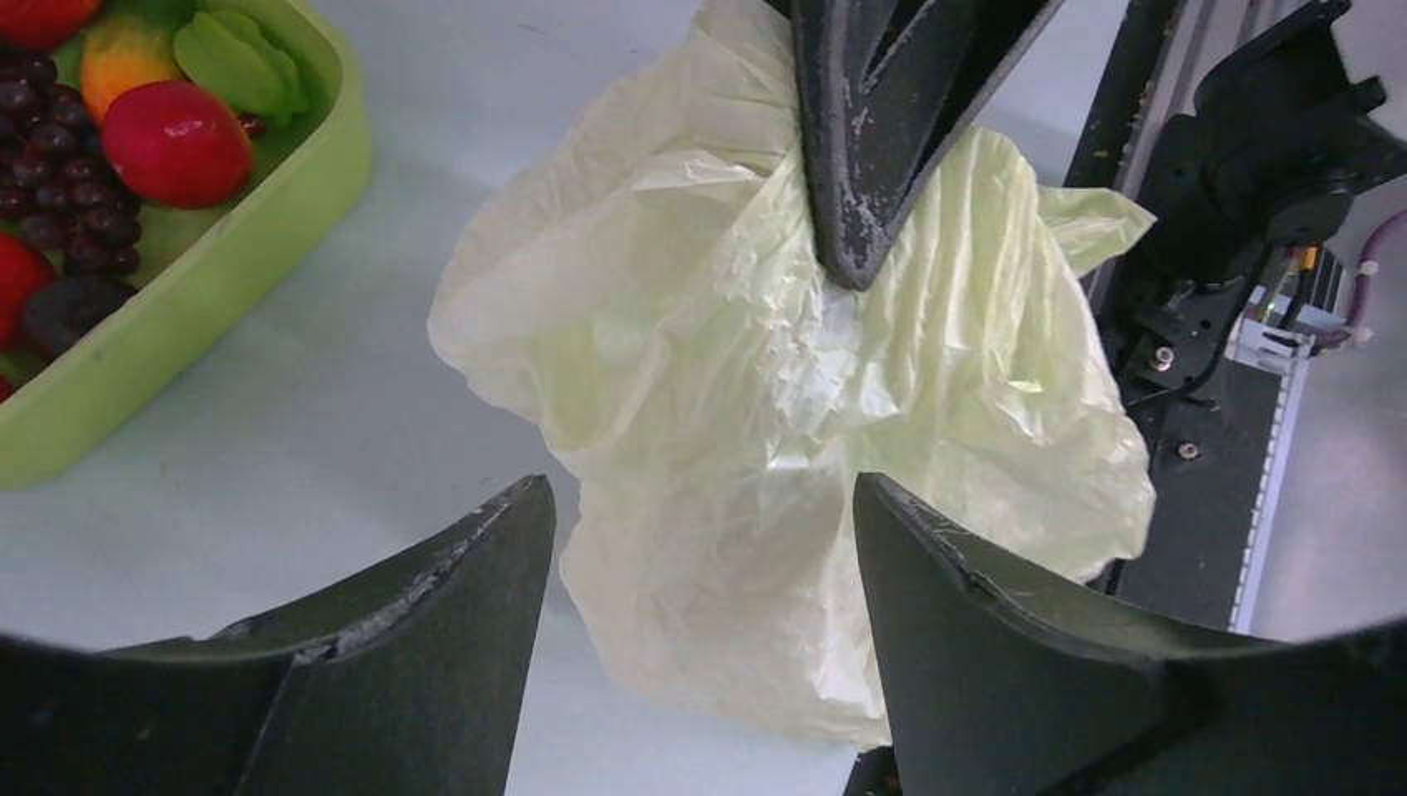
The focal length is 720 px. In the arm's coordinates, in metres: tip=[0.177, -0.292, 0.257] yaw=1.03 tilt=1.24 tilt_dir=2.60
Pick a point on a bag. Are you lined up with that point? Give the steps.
Bag: pixel (780, 415)
Going straight down, the gripper lands at: (701, 490)
Error right in the image ≈ 0.016 m
Error up in the image ≈ 0.011 m
Image right, in the arm's axes = (cos(yaw), sin(yaw)) = (cos(1.03), sin(1.03)) = (0.515, 0.857)
Image up, in the arm's axes = (-sin(yaw), cos(yaw)) = (-0.857, 0.515)
Move = error right × image right + error up × image up = 0.016 × (0.515, 0.857) + 0.011 × (-0.857, 0.515) = (-0.001, 0.019) m
Goal = tip + move = (0.177, -0.292) + (-0.001, 0.019) = (0.176, -0.273) m
Distance to move = √((-0.001)² + 0.019²) = 0.019 m
Lined up (within 0.02 m)? 0.019 < 0.02, so yes
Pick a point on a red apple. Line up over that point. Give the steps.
Red apple: pixel (175, 141)
Going straight down, the gripper lands at: (701, 490)
Error right in the image ≈ -0.312 m
Error up in the image ≈ 0.256 m
Image right, in the arm's axes = (cos(yaw), sin(yaw)) = (cos(1.03), sin(1.03)) = (0.515, 0.857)
Image up, in the arm's axes = (-sin(yaw), cos(yaw)) = (-0.857, 0.515)
Move = error right × image right + error up × image up = -0.312 × (0.515, 0.857) + 0.256 × (-0.857, 0.515) = (-0.380, -0.136) m
Goal = tip + move = (0.177, -0.292) + (-0.380, -0.136) = (-0.203, -0.428) m
Distance to move = √((-0.380)² + (-0.136)²) = 0.404 m
Lined up before the move (within 0.02 m)? 0.404 ≥ 0.02, so no
